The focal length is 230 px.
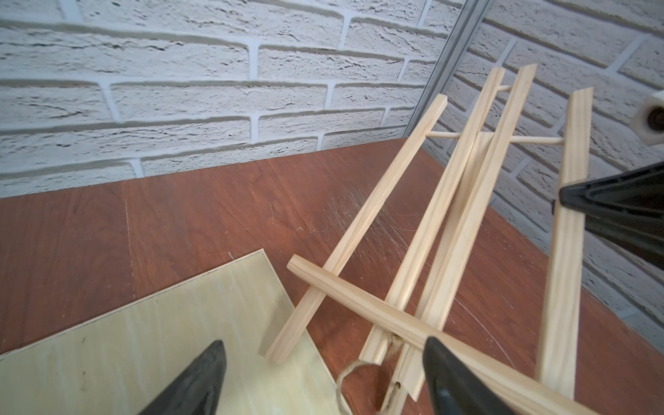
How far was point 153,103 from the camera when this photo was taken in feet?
1.05

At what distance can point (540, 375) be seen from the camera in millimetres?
115

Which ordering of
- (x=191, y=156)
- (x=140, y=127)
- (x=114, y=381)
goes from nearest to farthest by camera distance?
(x=114, y=381) < (x=140, y=127) < (x=191, y=156)

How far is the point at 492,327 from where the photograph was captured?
11.77 inches

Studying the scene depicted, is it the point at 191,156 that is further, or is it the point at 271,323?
the point at 191,156

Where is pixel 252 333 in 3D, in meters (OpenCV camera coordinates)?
(-0.075, 0.114, 0.234)

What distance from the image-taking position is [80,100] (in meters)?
0.28

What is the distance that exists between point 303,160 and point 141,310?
315mm

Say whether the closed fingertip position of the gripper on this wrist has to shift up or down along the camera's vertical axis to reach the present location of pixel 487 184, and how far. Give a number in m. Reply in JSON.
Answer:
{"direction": "up", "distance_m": 0.073}

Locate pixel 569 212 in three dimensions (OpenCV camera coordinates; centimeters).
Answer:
(19.5, 0.1, 18.6)

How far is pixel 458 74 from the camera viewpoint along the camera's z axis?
1.758ft

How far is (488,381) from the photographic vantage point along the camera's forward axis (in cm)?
10.1

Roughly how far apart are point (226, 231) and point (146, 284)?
0.10 metres

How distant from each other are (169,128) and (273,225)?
0.21 metres

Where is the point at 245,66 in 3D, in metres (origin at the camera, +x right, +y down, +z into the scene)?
(-0.123, -0.202, 0.347)

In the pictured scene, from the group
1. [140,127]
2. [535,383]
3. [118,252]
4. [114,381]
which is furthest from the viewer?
[140,127]

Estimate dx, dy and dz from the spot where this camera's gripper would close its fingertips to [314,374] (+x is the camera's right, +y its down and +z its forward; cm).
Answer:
(-1.2, 9.5, 12.7)

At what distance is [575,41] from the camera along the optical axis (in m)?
0.37

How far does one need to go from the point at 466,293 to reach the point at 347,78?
15.57 inches

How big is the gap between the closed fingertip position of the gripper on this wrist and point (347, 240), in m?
0.14

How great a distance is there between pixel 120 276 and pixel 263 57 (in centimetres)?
32.5

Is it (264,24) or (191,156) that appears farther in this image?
(191,156)

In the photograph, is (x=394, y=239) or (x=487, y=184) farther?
(x=394, y=239)

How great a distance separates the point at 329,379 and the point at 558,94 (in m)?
0.57

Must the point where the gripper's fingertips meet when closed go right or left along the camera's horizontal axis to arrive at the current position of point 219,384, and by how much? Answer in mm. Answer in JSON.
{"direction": "left", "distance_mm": 40}

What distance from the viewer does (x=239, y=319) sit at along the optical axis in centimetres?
23.9

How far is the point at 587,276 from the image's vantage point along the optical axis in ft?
1.33
